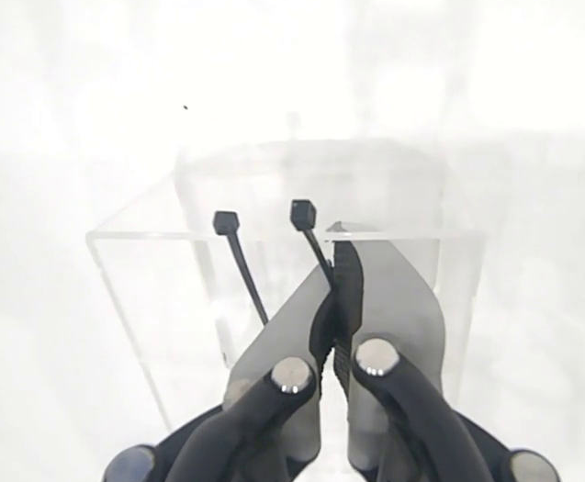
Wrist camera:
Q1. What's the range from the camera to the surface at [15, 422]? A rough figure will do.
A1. About 24 centimeters

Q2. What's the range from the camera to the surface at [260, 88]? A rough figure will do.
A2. About 12 centimeters

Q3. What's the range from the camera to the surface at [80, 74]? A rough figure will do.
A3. About 13 centimeters

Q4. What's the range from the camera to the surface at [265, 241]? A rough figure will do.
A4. About 14 centimeters

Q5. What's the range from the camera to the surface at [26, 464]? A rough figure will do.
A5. About 26 centimeters

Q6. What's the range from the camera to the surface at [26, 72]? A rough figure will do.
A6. About 13 centimeters

